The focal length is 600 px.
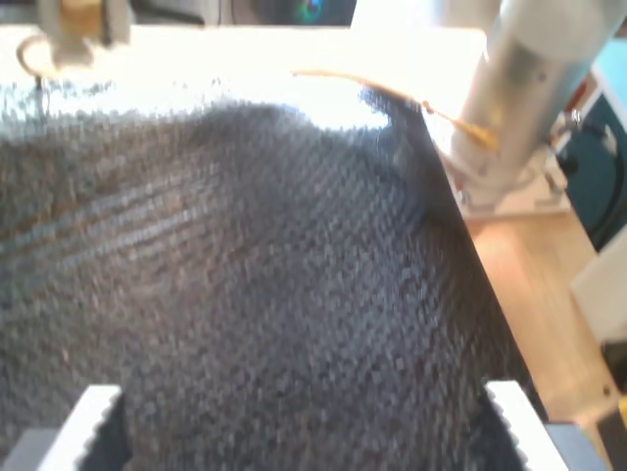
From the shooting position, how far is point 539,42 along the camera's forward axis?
490mm

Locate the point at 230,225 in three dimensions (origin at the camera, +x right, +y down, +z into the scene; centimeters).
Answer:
(-6.4, -1.1, 45.3)

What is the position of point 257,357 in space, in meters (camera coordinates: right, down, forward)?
(-0.038, 0.078, 0.398)

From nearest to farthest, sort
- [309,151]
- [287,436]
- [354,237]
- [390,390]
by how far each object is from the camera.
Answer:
1. [287,436]
2. [390,390]
3. [354,237]
4. [309,151]

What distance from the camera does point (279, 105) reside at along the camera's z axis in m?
0.53

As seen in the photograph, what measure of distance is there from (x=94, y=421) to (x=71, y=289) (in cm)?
31.6

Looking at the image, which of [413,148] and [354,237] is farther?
[413,148]

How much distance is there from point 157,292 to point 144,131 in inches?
5.85

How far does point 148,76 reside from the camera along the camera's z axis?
21.03 inches

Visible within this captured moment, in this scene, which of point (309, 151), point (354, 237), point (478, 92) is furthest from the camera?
point (478, 92)

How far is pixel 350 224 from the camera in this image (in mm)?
469

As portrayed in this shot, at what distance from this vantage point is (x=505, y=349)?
1.465 feet

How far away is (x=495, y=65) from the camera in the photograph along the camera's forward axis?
0.54 m

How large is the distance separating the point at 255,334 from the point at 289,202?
115 millimetres

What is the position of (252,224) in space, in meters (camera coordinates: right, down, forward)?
(-0.048, -0.012, 0.456)

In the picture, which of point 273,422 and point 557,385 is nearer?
point 273,422

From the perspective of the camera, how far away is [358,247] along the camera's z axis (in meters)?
0.46

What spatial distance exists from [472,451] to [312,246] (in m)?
0.18

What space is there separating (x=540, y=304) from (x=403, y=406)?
220mm

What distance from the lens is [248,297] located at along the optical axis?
0.42 meters

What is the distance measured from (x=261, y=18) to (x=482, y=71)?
1.48m

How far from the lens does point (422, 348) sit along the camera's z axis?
16.73 inches

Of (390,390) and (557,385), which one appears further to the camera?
(557,385)
